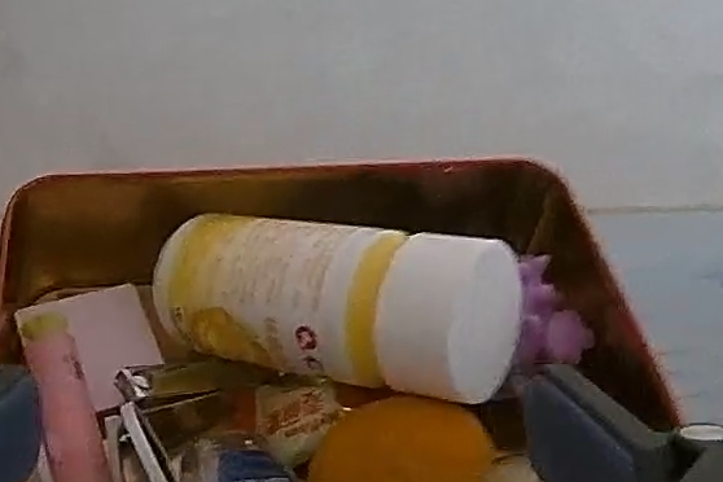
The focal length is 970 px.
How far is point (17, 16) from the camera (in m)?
0.48
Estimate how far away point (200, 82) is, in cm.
44.6
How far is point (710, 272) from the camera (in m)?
0.37
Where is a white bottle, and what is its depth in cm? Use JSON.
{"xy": [363, 306], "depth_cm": 25.1}
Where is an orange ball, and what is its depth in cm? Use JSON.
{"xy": [393, 464], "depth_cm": 23.6}
